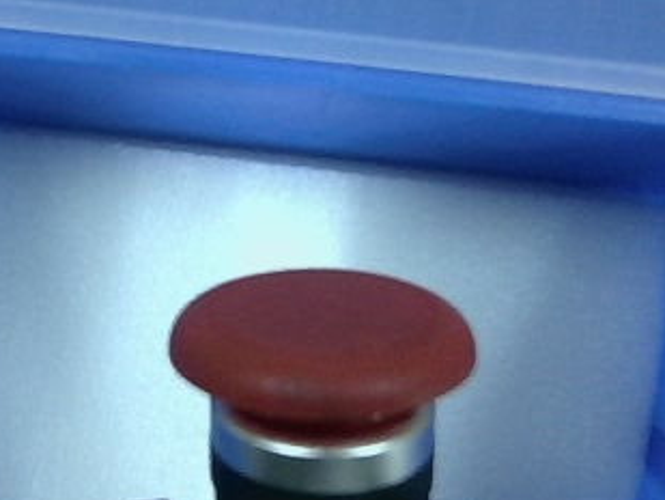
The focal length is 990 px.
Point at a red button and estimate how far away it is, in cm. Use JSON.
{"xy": [319, 354], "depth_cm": 12.6}
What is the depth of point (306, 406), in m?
0.122
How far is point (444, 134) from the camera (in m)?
0.203
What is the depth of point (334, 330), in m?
0.132
